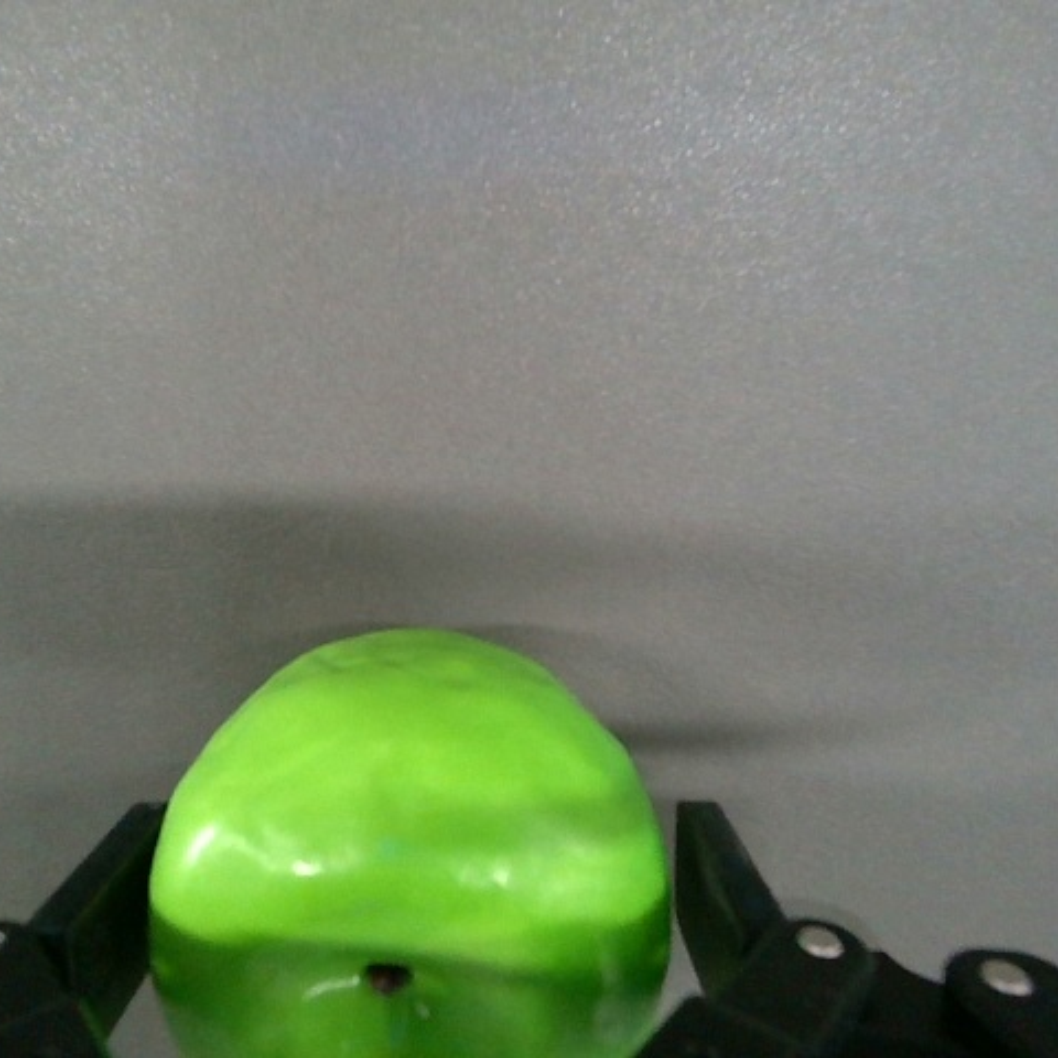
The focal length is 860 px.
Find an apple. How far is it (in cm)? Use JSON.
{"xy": [408, 865], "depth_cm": 10.8}
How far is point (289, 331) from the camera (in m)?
0.16
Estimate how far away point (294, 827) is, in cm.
11.0
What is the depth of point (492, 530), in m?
0.16
